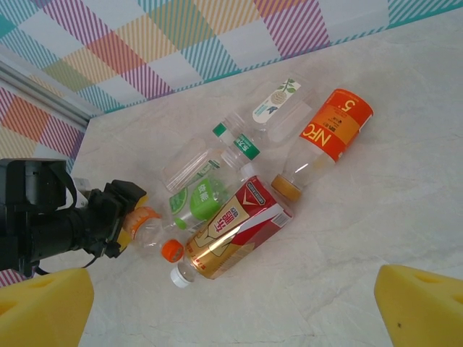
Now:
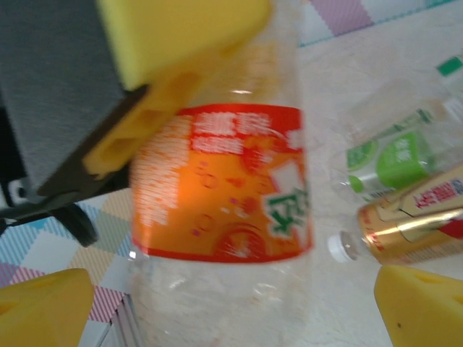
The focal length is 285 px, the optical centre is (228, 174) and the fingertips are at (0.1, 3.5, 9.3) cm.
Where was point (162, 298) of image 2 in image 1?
out of view
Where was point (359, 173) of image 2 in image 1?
[180, 215]
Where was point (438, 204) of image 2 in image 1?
[226, 226]
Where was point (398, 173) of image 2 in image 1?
[204, 209]
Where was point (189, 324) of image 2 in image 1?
out of view
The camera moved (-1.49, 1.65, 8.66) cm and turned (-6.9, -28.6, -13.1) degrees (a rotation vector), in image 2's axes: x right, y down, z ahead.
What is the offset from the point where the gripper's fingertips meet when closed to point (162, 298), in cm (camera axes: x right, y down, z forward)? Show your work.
Same point in image 1: out of view, so can't triangulate
Depth by eye ≈ 7.9 cm
Right of the camera = (x − centre x) × depth ÷ focal length = (162 − 228) × 7.9 ÷ 285 = -1.8 cm
Down from the camera = (y − centre y) × depth ÷ focal length = (298 − 174) × 7.9 ÷ 285 = 3.4 cm
Offset = (right, down, depth) − fingertips = (-1.8, 3.4, 7.9) − (0.1, 3.5, 9.3) = (-1.9, -0.1, -1.4) cm
If I closed now, would that point be between the fingertips? yes
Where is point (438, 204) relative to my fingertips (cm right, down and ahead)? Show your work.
Same point in image 1: (226, 226)
Lens distortion: small
Corrected for the turn = (226, 226) rotated by (6.9, 28.6, 13.1) degrees = (368, 211)
Parallax in x = 368 − 438 = -70 px
Pixels from centre = 368 − 228 = 140 px
Depth = (focal length × move right − pixels from centre × move ahead) ÷ parallax = (285 × (-1.49) − 140 × 8.66) ÷ (-70) = (-424.65 − 1212.4) ÷ (-70) = -1637.05 ÷ (-70) = 23.4 cm
Right of the camera ≈ 17.5 cm
Down from the camera ≈ 2.5 cm
Offset = (right, down, depth) − fingertips = (17.5, 2.5, 23.4) − (0.1, 3.5, 9.3) = (17.4, -1.0, 14.1) cm
If I closed now, would that point be between the fingertips? no
